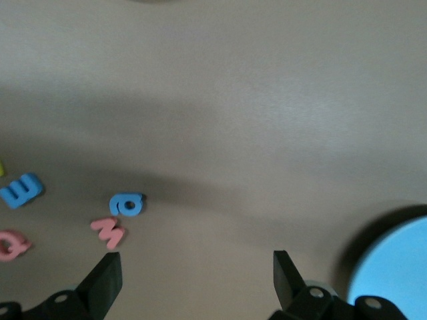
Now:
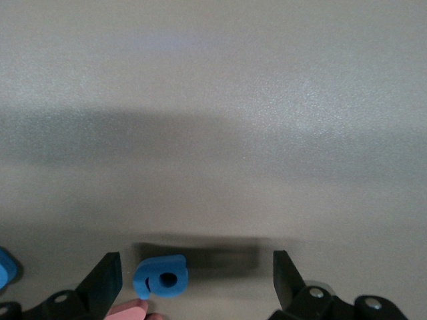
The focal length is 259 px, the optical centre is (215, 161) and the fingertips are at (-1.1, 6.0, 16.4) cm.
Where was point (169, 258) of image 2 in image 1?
[131, 194]
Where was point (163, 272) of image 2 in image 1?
[127, 200]
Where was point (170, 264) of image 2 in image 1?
[131, 197]
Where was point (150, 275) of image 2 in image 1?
[119, 201]
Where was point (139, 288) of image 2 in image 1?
[112, 208]
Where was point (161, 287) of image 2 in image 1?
[125, 209]
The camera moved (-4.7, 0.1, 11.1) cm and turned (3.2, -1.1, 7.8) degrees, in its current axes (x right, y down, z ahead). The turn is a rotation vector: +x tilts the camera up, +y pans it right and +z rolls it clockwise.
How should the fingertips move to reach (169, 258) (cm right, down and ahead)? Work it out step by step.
Same point in image 1: (131, 194)
Lens distortion: small
With the camera's turn undone = (131, 194) rotated by (-3.2, 1.1, -7.8) degrees = (142, 219)
Disparity in y = 219 - 258 = -39 px
Pixels from centre = 219 - 161 = 58 px
Depth = (focal length × move down - pixels from centre × move ahead) / disparity = (259 × 0.1 - 58 × 11.1) / (-39) = (25.9 - 643.8) / (-39) = -617.9 / (-39) = 15.8 cm
Right of the camera = (x - centre x) × depth / focal length = (169 - 215) × 15.8 / 259 = -2.8 cm
Down from the camera = (y - centre y) × depth / focal length = (258 - 161) × 15.8 / 259 = 5.9 cm
Offset = (right, down, depth) - fingertips = (-2.8, 5.9, 15.8) - (-1.1, 6.0, 16.4) = (-1.7, -0.1, -0.6) cm
If I closed now, would that point be between the fingertips? yes
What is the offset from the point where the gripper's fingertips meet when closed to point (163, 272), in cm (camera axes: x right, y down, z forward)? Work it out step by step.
Same point in image 1: (127, 200)
Lens distortion: small
With the camera's turn undone = (127, 200) rotated by (-3.2, 1.1, -7.8) degrees = (139, 226)
Disparity in y = 226 - 272 = -46 px
Pixels from centre = 226 - 161 = 65 px
Depth = (focal length × move down - pixels from centre × move ahead) / disparity = (259 × 0.1 - 65 × 11.1) / (-46) = (25.9 - 721.5) / (-46) = -695.6 / (-46) = 15.1 cm
Right of the camera = (x - centre x) × depth / focal length = (163 - 215) × 15.1 / 259 = -3.0 cm
Down from the camera = (y - centre y) × depth / focal length = (272 - 161) × 15.1 / 259 = 6.5 cm
Offset = (right, down, depth) - fingertips = (-3.0, 6.5, 15.1) - (-1.1, 6.0, 16.4) = (-1.9, 0.5, -1.3) cm
If I closed now, would that point be between the fingertips? yes
